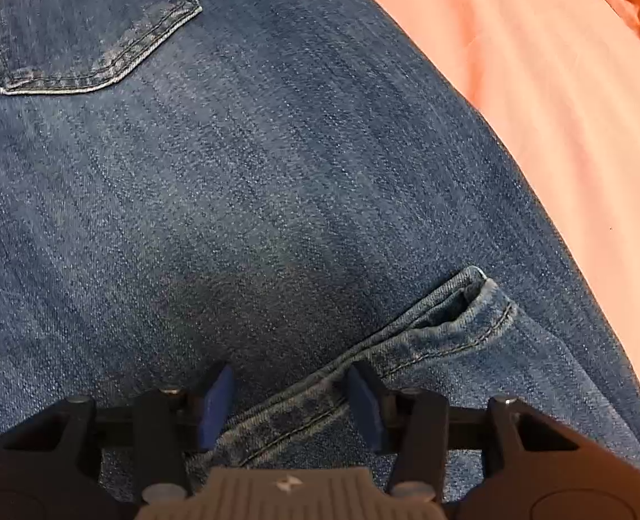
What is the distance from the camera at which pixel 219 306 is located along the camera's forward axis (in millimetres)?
144

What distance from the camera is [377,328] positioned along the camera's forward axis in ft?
0.48

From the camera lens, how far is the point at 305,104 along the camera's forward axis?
176 mm

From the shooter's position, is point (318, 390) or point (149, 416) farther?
point (318, 390)

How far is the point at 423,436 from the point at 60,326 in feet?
0.41

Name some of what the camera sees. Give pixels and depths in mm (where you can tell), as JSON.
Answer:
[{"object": "hem", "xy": [408, 342], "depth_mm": 138}, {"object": "jeans", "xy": [182, 202], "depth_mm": 152}, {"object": "back pocket", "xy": [81, 4]}]

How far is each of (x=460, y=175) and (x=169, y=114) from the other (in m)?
0.13

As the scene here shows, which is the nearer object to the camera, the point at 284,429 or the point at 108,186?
the point at 284,429

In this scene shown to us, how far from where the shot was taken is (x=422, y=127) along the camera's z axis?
18.4 centimetres

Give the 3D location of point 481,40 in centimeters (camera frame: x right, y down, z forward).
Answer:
(10.8, -14.4, 23.7)

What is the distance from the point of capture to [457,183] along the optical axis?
172mm

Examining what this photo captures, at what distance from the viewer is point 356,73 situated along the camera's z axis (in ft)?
0.61

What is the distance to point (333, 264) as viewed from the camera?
0.507 ft

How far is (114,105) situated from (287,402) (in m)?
0.14

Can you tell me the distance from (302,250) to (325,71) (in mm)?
90

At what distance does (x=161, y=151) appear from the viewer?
0.16 meters

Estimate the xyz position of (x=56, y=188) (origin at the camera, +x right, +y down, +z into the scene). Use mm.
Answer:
(-104, -29, 143)
